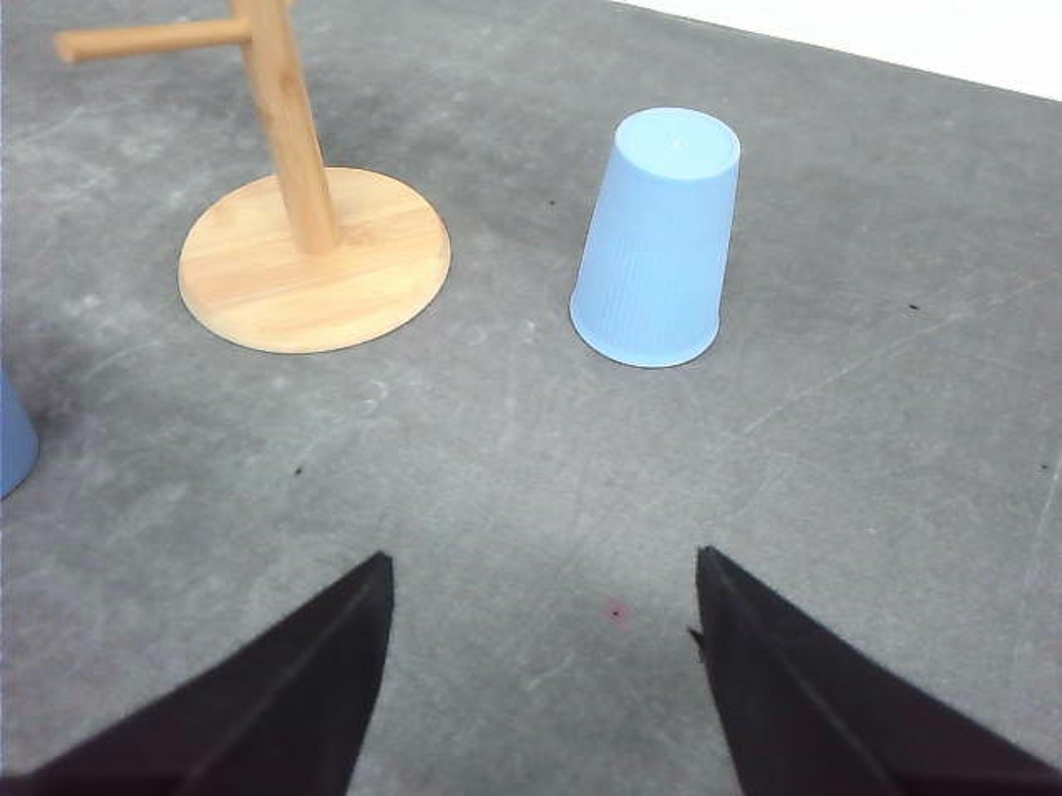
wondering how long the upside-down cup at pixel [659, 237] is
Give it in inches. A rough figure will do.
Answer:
Maybe 5 inches.
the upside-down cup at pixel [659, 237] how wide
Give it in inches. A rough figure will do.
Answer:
3 inches or so.
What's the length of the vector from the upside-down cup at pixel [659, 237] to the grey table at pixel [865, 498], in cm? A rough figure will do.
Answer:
Straight line: 15 centimetres.
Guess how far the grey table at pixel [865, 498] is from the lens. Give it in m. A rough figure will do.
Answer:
Roughly 0.35 metres.
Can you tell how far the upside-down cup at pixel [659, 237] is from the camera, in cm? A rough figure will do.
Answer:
About 34 centimetres from the camera.
